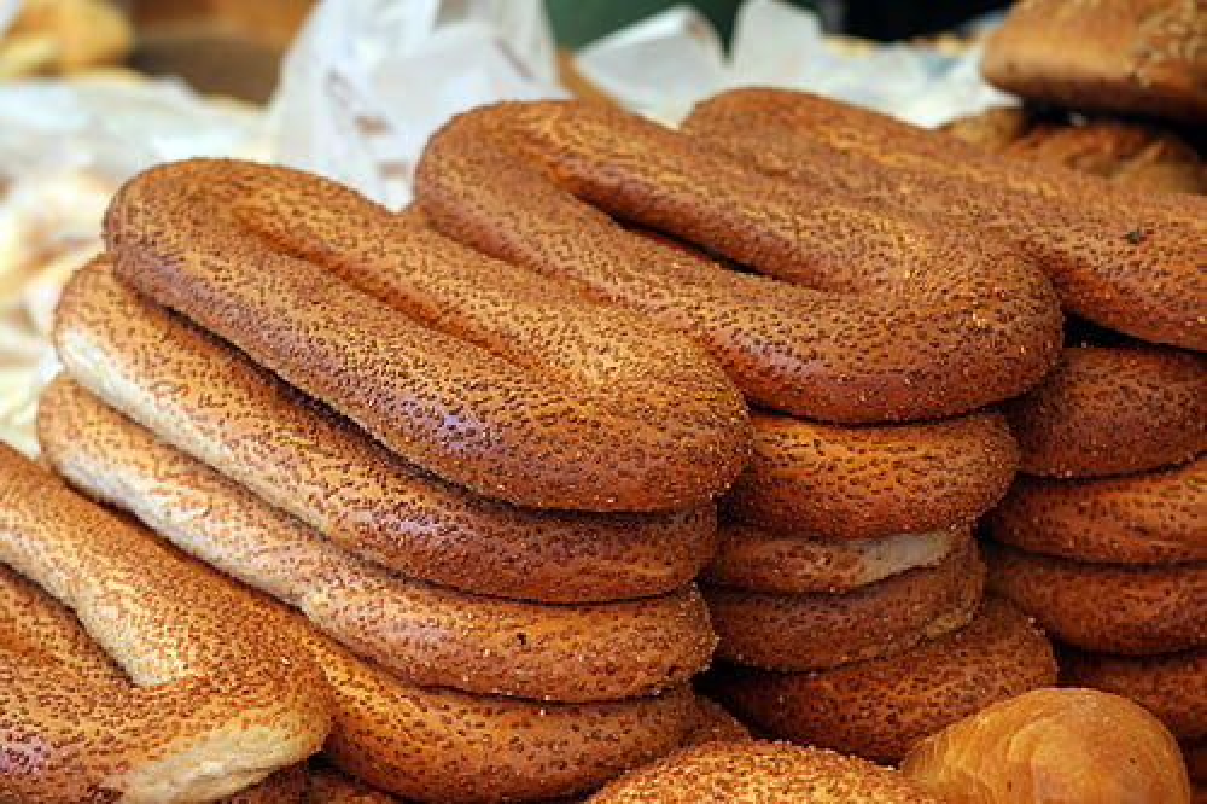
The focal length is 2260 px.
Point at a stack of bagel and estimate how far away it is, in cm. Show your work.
Location: (353, 457)
Edge pixels: (107, 254), (701, 711)
Span in the image = √((701 - 107)² + (711 - 254)²) = 749 px
Real span ≈ 29.0 cm
Distance = focal length · real span / span in the image = 2260 · 29.0 / 749 = 87.5 cm
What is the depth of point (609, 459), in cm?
82.8
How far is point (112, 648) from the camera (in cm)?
87.2
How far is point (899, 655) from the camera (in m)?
0.97
